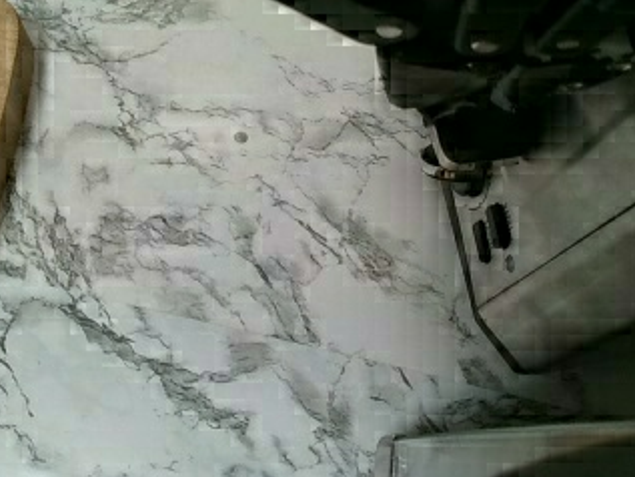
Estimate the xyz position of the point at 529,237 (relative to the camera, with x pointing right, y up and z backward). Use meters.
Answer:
(0.068, 0.000, -0.195)

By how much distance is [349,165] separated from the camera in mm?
284

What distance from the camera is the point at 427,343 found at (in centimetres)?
26.0

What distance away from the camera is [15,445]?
230mm

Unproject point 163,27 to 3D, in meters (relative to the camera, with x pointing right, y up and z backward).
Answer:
(-0.074, 0.101, -0.299)

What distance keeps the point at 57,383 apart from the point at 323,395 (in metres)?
0.101

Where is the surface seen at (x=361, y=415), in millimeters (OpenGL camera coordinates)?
(18, -71, -247)

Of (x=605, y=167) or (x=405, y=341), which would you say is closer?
(x=605, y=167)

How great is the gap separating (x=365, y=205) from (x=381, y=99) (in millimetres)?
57

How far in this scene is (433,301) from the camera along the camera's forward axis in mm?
266

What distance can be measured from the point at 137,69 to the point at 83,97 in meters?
0.027

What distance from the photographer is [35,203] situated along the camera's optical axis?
10.31 inches

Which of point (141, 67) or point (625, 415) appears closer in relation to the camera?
point (625, 415)

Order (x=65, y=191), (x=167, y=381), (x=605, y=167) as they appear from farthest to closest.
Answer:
1. (x=65, y=191)
2. (x=167, y=381)
3. (x=605, y=167)

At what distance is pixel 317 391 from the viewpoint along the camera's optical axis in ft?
0.814

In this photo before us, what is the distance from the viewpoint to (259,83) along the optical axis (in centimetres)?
29.4

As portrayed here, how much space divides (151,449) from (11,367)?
0.202 feet

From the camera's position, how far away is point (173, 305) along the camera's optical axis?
9.99 inches

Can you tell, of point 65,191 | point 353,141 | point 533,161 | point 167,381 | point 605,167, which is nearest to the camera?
point 605,167

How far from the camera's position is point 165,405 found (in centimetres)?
24.0

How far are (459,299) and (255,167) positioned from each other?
0.354 ft

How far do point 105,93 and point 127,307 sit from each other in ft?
0.329

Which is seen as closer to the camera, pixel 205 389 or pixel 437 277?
pixel 205 389
